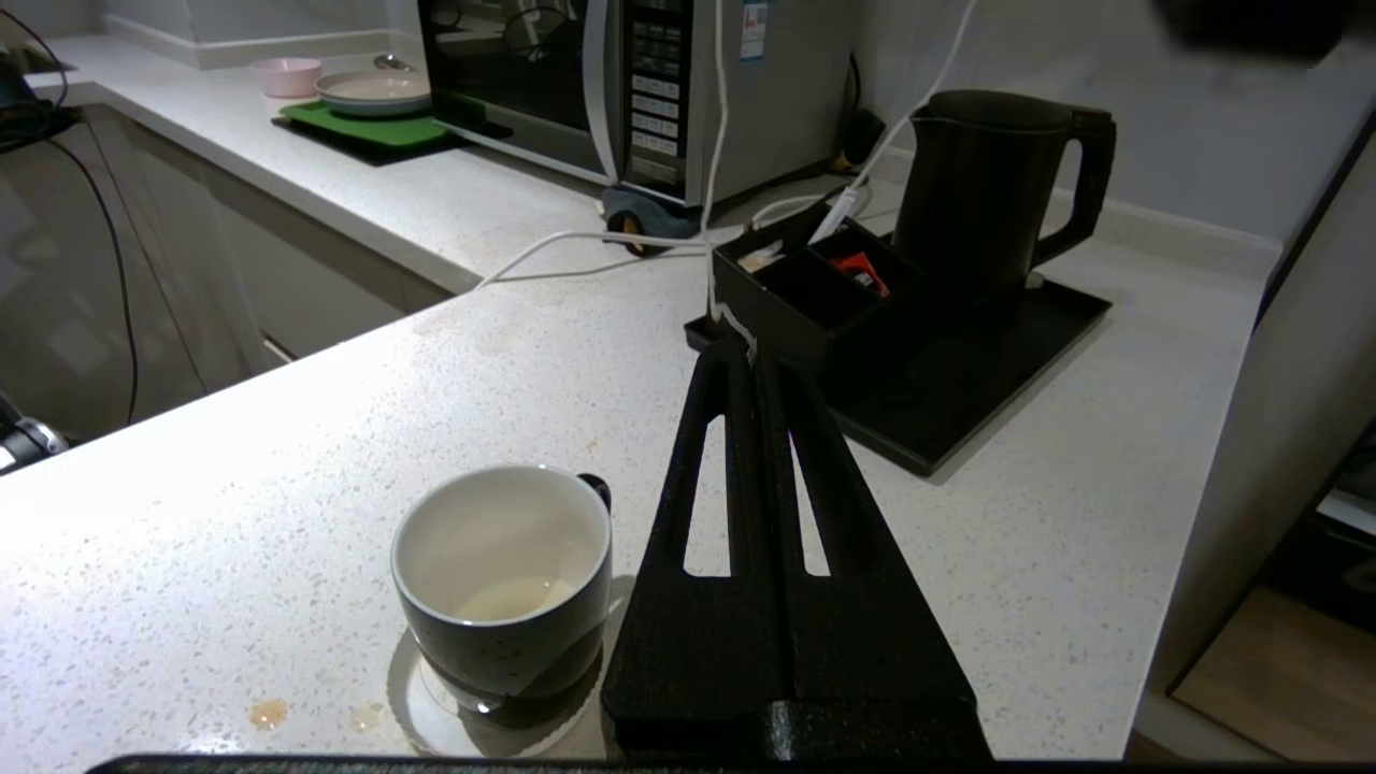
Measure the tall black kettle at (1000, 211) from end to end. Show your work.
True size ~ 17.6 cm
Edge pixels: (987, 304), (1018, 96)
Size in pixels = sqrt((1018 - 987)**2 + (304 - 96)**2) = 210 px
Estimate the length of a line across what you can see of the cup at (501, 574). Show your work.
True size ~ 10.7 cm
Edge pixels: (501, 467), (501, 713)
Size in pixels = 713 - 467 = 246 px
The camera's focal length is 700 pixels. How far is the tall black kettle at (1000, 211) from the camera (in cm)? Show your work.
Depth = focal length * true size / size in pixels = 700 * 17.6 / 210 = 58.7 cm
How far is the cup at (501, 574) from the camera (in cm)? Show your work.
Depth = focal length * true size / size in pixels = 700 * 10.7 / 246 = 30.4 cm
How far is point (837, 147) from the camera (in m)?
0.986
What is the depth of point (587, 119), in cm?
80.7
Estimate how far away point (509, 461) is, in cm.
47.4
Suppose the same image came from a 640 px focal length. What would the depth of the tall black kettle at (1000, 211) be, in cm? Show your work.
Depth = focal length * true size / size in pixels = 640 * 17.6 / 210 = 53.6 cm
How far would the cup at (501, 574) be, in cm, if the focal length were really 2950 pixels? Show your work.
Depth = focal length * true size / size in pixels = 2950 * 10.7 / 246 = 128.3 cm
